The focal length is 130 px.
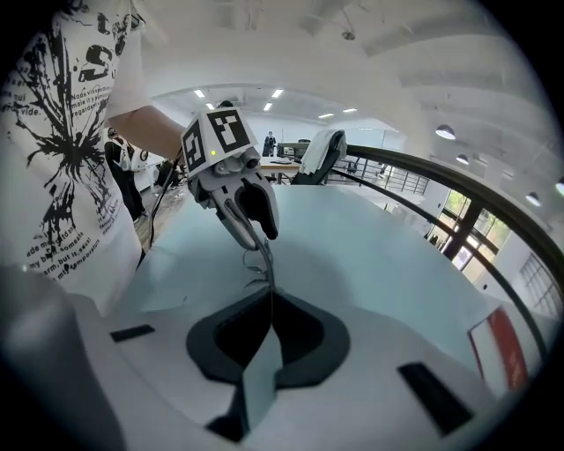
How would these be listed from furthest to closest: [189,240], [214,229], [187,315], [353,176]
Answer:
[353,176]
[214,229]
[189,240]
[187,315]

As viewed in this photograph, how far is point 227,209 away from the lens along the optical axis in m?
0.173

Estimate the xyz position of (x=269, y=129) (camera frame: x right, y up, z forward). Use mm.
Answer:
(-279, 4059, 4989)

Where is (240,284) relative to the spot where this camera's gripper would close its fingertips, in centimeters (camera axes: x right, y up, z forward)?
(-5.1, -4.5, 9.4)

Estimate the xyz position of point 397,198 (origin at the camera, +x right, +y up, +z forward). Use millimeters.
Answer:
(685, 141, 590)

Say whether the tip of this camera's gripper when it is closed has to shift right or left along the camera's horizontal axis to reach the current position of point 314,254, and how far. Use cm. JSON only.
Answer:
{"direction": "right", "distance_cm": 8.8}

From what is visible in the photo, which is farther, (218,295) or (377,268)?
(377,268)

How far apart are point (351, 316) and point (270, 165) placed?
137.1 cm

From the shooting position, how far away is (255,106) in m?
4.438

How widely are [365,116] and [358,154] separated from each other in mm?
5587

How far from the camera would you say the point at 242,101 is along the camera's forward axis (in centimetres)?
413.4

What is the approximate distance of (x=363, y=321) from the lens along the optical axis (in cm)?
14.8

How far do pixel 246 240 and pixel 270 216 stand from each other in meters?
0.056

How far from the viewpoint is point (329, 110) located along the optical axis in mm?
4271

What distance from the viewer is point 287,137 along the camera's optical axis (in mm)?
5200

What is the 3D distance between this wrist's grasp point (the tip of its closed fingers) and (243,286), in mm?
112

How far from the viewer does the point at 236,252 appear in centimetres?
26.3

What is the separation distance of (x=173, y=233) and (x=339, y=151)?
1.035 meters

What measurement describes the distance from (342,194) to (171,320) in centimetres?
75.9

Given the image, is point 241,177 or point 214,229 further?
point 214,229

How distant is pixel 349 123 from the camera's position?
460.9 centimetres

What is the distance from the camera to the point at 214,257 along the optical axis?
9.66 inches

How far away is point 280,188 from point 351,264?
1.601 ft

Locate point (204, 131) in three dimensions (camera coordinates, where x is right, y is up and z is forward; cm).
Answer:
(-7.8, 10.2, 11.9)

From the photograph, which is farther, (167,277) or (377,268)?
(377,268)

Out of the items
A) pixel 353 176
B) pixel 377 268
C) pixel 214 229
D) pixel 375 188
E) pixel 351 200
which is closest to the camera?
pixel 377 268

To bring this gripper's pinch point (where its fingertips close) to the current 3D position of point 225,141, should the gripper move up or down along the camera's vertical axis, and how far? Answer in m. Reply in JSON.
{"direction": "up", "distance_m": 0.153}
